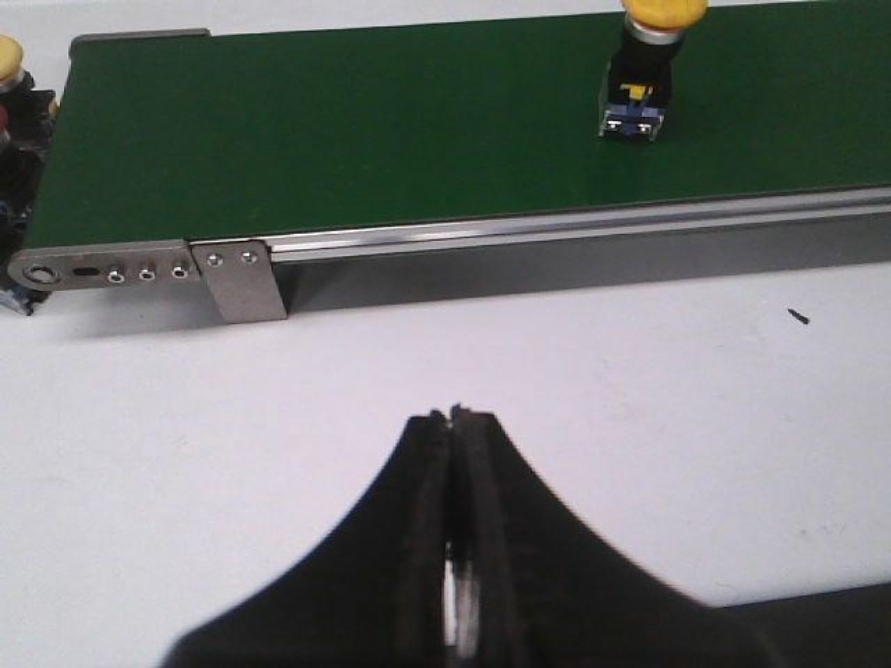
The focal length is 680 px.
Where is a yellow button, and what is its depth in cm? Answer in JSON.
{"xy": [10, 49], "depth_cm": 36.8}
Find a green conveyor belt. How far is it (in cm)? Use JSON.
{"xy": [240, 135], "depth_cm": 35.4}
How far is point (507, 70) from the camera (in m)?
0.39
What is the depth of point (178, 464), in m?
0.33
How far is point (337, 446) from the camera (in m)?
0.34
